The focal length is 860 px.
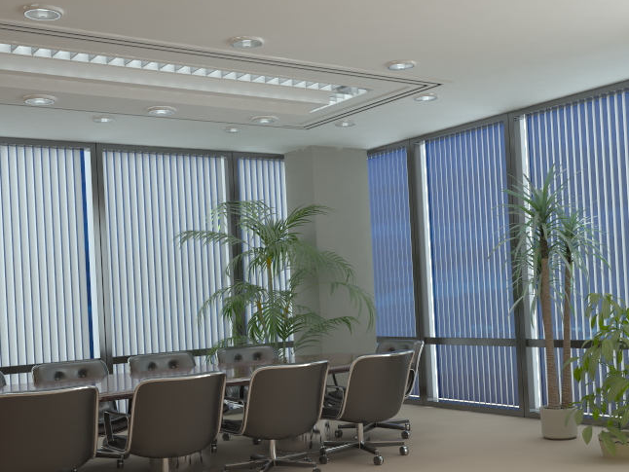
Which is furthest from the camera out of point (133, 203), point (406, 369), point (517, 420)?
point (133, 203)

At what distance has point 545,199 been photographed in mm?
6954

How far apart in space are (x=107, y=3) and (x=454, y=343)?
18.3ft

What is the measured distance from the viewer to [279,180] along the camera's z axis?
10611 millimetres

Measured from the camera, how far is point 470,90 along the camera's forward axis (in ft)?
24.7

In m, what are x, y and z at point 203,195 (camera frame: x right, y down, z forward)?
(-1.28, -0.46, 9.97)

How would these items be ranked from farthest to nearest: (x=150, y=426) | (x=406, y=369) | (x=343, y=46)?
(x=406, y=369), (x=343, y=46), (x=150, y=426)

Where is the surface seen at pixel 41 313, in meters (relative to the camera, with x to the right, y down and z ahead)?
(-2.79, 0.80, 8.87)

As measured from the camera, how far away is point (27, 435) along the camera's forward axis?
5.07m

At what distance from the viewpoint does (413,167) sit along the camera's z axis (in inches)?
384

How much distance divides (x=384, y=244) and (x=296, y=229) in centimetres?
110

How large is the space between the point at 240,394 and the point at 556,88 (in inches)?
155

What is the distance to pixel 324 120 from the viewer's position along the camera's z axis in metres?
8.51

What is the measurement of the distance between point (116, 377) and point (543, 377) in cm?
412

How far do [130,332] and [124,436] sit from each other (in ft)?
11.5

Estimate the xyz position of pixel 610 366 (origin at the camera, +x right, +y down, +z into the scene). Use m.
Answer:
(2.31, 1.01, 6.55)

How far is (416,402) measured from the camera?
9699 millimetres

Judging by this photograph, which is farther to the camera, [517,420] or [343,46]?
[517,420]

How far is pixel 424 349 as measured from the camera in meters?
9.59

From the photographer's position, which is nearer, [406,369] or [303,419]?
[303,419]

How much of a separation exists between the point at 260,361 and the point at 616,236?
11.1 ft

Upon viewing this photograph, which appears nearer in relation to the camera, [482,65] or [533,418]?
[482,65]

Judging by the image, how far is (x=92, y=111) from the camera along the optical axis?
25.2ft
